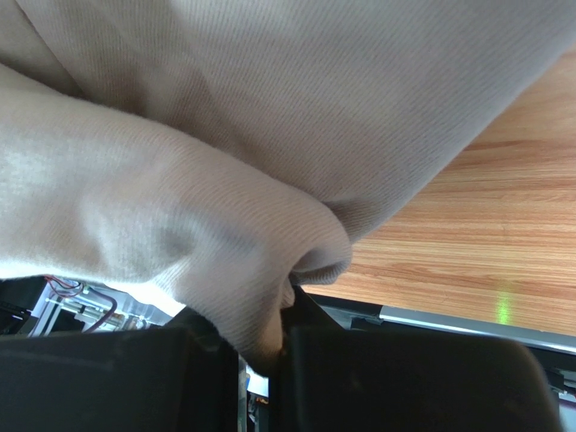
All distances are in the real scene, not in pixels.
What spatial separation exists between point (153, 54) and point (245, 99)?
0.078ft

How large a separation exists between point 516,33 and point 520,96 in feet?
0.058

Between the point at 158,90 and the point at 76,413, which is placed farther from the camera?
the point at 158,90

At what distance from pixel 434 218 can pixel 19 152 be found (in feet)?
0.409

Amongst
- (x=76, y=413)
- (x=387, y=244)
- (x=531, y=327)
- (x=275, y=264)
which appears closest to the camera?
(x=76, y=413)

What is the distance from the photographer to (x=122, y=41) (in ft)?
0.284

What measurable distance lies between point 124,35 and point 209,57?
2.1cm

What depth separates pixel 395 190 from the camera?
98mm

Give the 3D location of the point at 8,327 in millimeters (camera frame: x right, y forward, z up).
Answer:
(-377, 493, -151)

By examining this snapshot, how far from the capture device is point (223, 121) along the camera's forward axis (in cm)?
9.6

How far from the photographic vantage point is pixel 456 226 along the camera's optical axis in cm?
13.8

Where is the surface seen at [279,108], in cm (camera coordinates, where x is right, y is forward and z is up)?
(-0.2, 9.0, 2.5)

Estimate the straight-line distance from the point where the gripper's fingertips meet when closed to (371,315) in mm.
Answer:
168

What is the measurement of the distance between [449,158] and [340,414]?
7.6 cm

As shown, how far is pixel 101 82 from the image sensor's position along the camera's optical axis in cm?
9.6

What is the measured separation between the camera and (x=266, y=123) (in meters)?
0.093

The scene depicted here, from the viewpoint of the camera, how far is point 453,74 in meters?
0.075

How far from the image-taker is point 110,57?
9.1cm

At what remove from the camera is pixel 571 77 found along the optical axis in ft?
0.246

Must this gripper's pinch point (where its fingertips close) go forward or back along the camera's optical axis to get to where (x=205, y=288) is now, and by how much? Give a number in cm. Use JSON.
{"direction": "back", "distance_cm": 6.5}

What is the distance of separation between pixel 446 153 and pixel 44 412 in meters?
0.087

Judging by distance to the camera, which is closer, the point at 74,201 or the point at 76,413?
the point at 76,413

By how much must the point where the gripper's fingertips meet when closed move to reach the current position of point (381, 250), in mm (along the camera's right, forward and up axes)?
(52, 25, 1)

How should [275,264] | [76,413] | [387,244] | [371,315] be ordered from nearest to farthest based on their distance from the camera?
[76,413] < [275,264] < [387,244] < [371,315]

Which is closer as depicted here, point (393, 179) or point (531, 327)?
point (393, 179)

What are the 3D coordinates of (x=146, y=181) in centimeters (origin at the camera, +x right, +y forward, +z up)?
(-3.2, 8.4, 0.8)

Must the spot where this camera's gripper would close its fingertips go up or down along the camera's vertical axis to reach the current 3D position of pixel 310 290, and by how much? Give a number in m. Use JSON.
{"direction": "down", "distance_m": 0.035}
